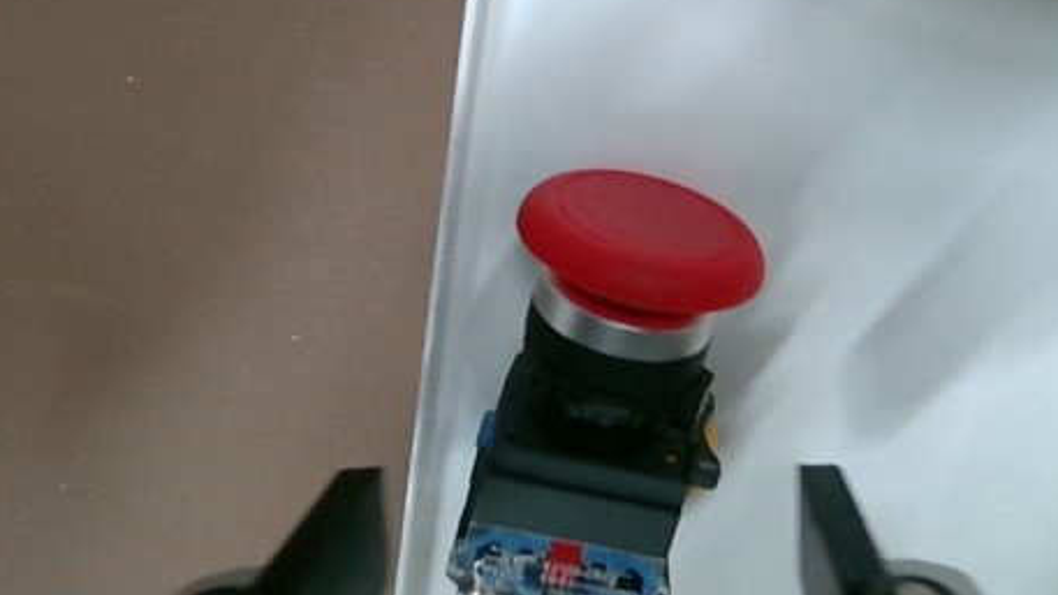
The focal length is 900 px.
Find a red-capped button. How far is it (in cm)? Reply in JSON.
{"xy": [647, 251], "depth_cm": 12.9}
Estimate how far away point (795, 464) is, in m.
0.171
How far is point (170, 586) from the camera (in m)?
0.377
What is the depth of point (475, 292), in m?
0.157
